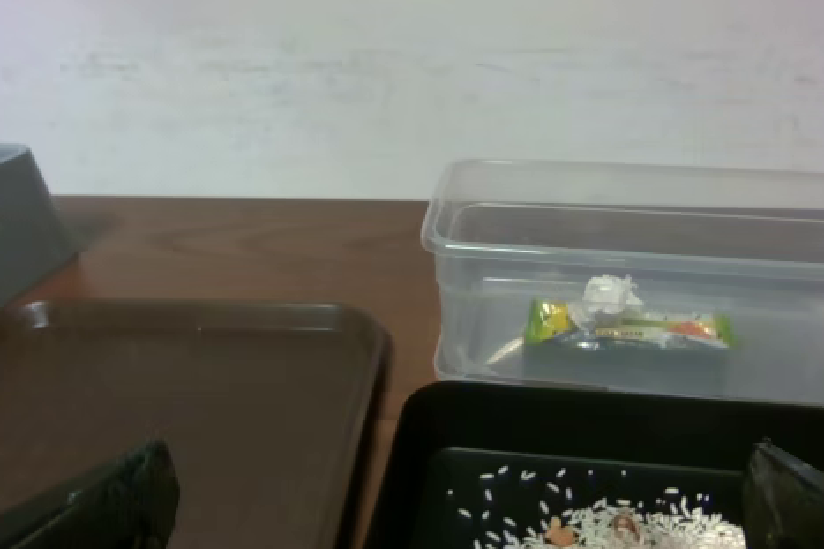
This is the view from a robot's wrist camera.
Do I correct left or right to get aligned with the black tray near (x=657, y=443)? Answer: right
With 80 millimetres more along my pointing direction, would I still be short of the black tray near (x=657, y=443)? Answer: yes
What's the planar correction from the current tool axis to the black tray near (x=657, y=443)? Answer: right: 108 millimetres, then down: 131 millimetres
